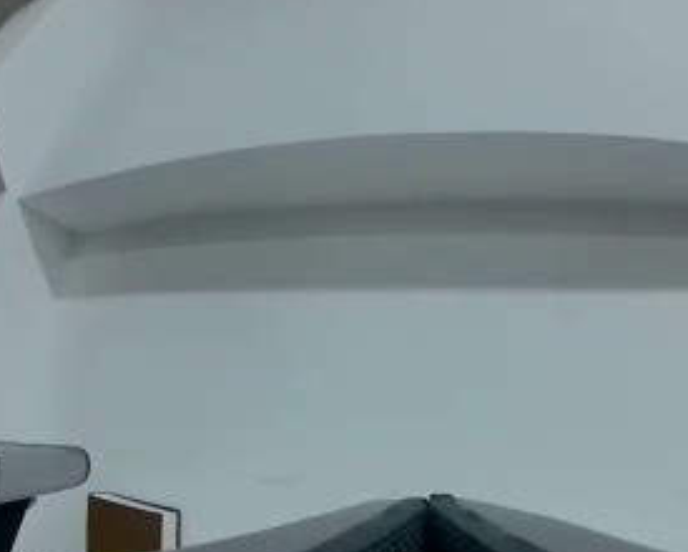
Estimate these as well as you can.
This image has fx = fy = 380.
The range offset of point x=269, y=259 beyond point x=385, y=171 is 3.8 inches.
From the lens, point x=508, y=287 is about 19.7 inches away.
The camera is separated from point x=131, y=269 by 27.9 inches.
By my estimate, point x=96, y=337 is 26.6 inches from the camera.
Point x=269, y=259 and point x=96, y=337 sit about 14.8 inches from each other.
